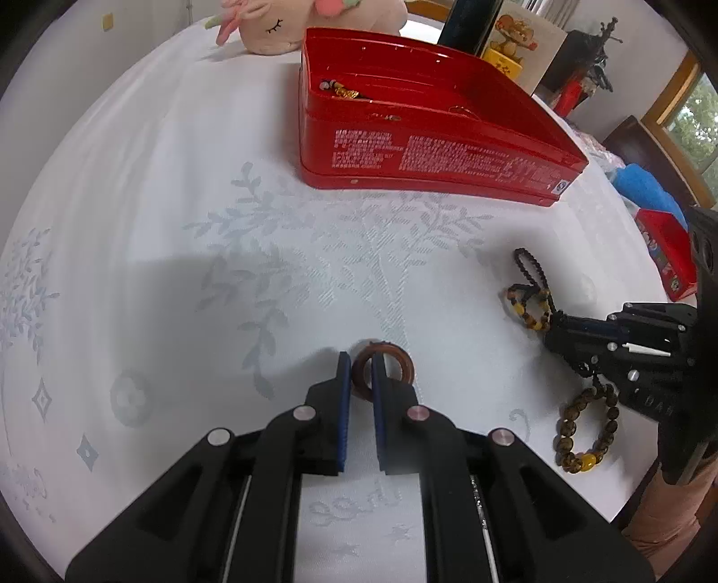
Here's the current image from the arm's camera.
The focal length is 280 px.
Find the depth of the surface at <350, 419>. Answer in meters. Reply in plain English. The surface at <350, 419> lies at roughly 0.120 m from the camera.
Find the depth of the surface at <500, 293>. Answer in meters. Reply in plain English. The distance from the camera to the surface at <500, 293> is 0.164 m.
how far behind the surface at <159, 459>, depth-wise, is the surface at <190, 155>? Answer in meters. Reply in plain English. Relative to the surface at <159, 459>, the surface at <190, 155> is further back by 0.077 m.
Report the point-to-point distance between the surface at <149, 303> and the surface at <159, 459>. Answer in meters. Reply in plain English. The vector from the surface at <149, 303> to the surface at <159, 459> has a length of 0.086 m.
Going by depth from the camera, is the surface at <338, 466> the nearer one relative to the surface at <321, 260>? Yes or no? Yes
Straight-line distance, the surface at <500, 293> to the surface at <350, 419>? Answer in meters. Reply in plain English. The straight-line distance between the surface at <500, 293> and the surface at <350, 419> is 0.121 m.
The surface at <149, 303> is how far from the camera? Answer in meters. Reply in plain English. Relative to the camera, the surface at <149, 303> sits at a depth of 0.123 m.
